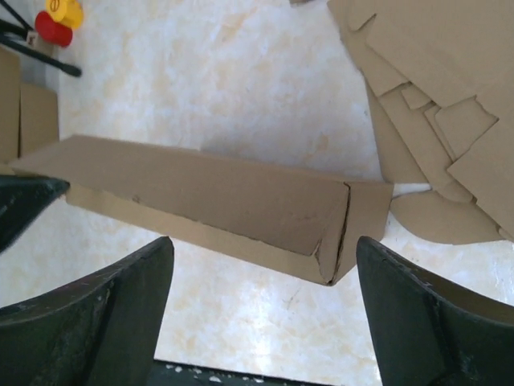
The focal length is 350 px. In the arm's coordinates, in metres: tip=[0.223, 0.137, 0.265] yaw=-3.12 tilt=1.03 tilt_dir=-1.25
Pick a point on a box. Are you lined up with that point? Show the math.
Box: at (284, 217)
Spot straight below the gripper: (299, 240)
Gap right in the picture ≈ -0.015 m
Gap up in the picture ≈ 0.012 m
Picture right, in the arm's axes = (cos(yaw), sin(yaw)) = (cos(-3.12), sin(-3.12)) = (-1.000, -0.022)
Picture up, in the arm's axes = (-sin(yaw), cos(yaw)) = (0.022, -1.000)
Move = gap right × picture right + gap up × picture up = -0.015 × (-1.000, -0.022) + 0.012 × (0.022, -1.000) = (0.015, -0.012) m
Goal = tip + move = (0.223, 0.137) + (0.015, -0.012) = (0.238, 0.125) m
Distance to move = √(0.015² + (-0.012)²) = 0.019 m
Lined up (within 0.02 m)? 0.019 < 0.02, so yes
